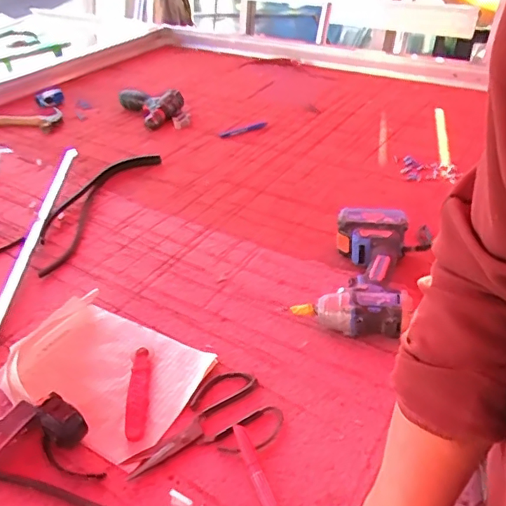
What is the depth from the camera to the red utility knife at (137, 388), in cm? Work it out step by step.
Edge pixels: (143, 347), (133, 442)
Real size across the view ≈ 12.5 cm
Size in the image = √((143 - 133)² + (442 - 347)²) = 96 px
Focal length ≈ 510 px
Depth = focal length · real size / size in the image = 510 · 12.5 / 96 = 66.4 cm
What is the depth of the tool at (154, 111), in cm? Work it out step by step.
Edge pixels: (119, 103), (184, 103)
Real size across the view ≈ 18.8 cm
Size in the image = 184 - 119 = 65 px
Depth = focal length · real size / size in the image = 510 · 18.8 / 65 = 147.5 cm
